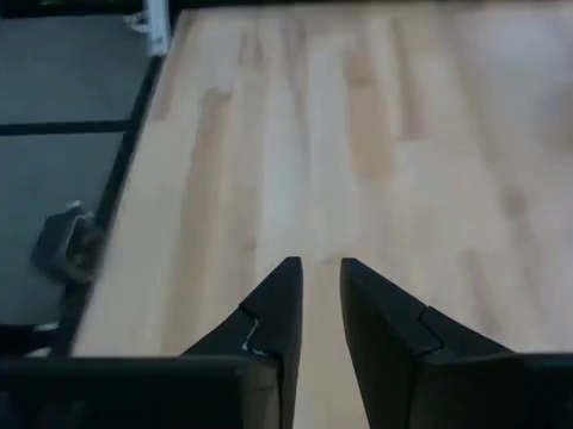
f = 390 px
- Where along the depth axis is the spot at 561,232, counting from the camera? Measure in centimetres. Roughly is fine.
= 33
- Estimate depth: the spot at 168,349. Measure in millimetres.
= 300
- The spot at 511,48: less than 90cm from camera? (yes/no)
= Yes.
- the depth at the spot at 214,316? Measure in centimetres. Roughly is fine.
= 31
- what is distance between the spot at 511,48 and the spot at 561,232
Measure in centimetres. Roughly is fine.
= 27
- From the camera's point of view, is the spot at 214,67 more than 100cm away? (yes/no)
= No.
